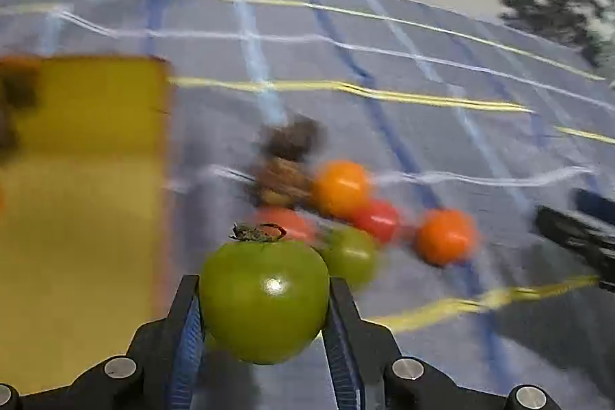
Which side edge of the frame is the red toffee tin located at (7, 236) farthest from: right or left?
Answer: right
To push the red toffee tin located at (7, 236) off the nearer of the photo's left and right edges, which side of it do I poke, left or right?
Answer: right
